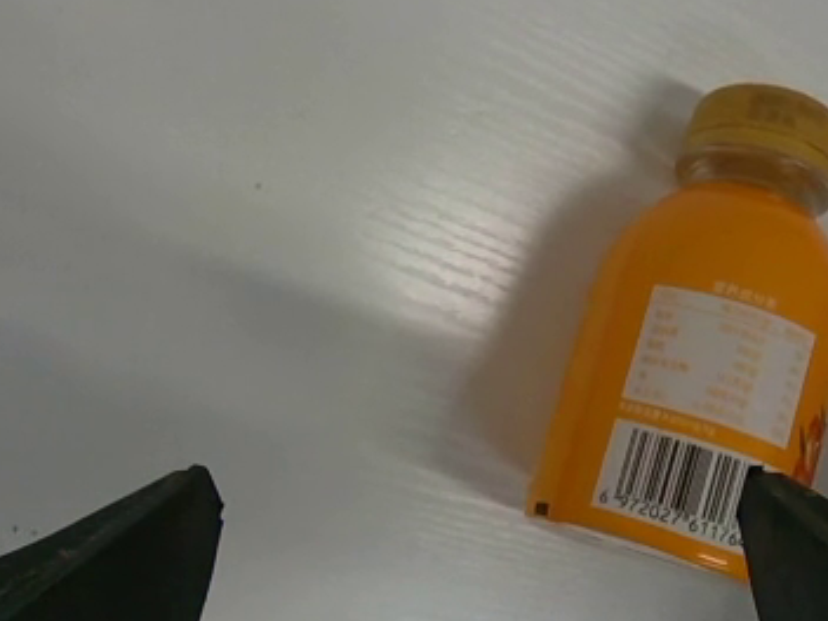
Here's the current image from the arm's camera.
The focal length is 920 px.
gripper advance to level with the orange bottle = 2 inches
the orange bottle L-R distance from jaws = 2 inches to the right
